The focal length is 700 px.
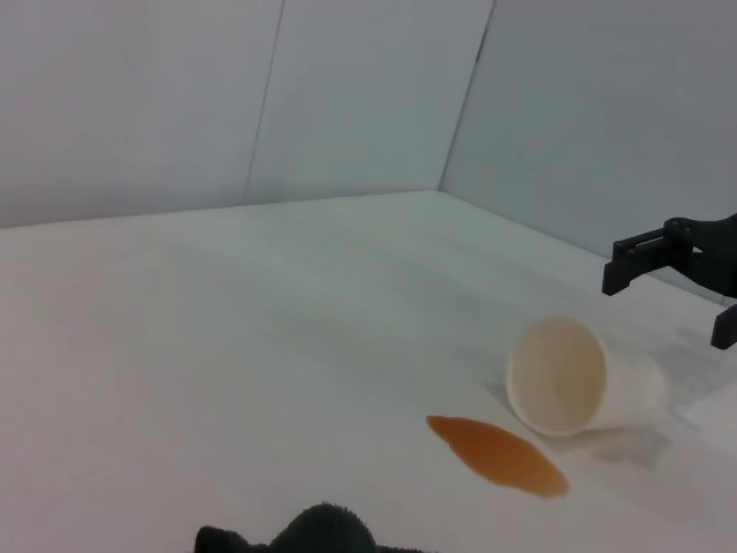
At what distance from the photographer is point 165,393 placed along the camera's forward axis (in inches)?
13.62

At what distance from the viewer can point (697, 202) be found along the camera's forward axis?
2.654 ft

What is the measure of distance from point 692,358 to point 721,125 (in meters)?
0.306

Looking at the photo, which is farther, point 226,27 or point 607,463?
point 226,27

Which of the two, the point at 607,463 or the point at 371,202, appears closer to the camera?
the point at 607,463

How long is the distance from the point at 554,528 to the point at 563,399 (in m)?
0.120

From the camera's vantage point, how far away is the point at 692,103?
0.795m

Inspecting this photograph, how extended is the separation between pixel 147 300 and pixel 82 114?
16.2 cm

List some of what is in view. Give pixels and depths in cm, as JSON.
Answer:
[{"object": "orange blotch", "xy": [498, 455], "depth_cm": 38.3}]

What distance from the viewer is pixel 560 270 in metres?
0.779

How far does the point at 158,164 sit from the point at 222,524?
0.368m

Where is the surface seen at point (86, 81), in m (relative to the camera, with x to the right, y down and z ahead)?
(-0.191, -0.138, 0.493)

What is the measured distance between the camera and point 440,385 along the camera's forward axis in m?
0.440

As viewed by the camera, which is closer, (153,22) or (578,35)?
(153,22)

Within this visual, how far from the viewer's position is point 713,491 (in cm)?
41.7

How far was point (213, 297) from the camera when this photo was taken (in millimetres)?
460

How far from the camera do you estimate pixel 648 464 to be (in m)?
0.424

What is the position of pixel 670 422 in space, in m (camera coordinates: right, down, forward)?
(0.215, 0.099, 0.491)
